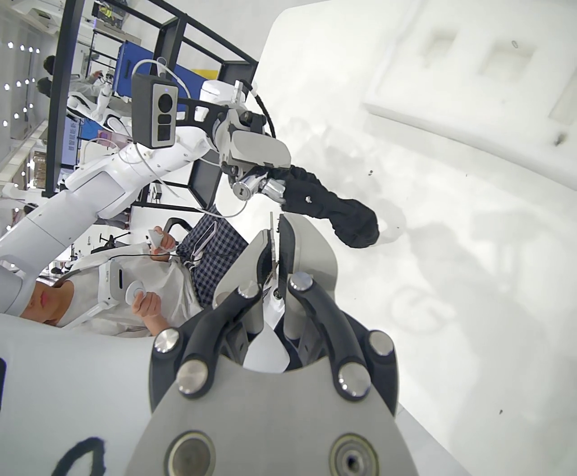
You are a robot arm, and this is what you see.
Input: How much farther from the camera is point column 147, row 219 than point column 353, row 106 (cm)?
Output: Something like 268.9cm.
Input: Taking point column 249, row 315 as the closer one, how much farther is the keyhole near column 242, row 190 (cm)?
Output: Depth difference is 10.2cm.
Input: How far away does point column 271, row 189 sit from the point where this was shot (cm)?
Output: Looks like 19.5cm.
Input: Please determine how far apart point column 147, row 219 and point column 353, row 106 are. [cm]
Output: Best guess: 338.4cm.
Input: which of point column 235, row 224 and point column 435, row 41 does the camera see from farther away
Output: That's point column 235, row 224.
Input: Distance of point column 64, row 99 from the lens (cm)?
Output: Close to 71.4cm.
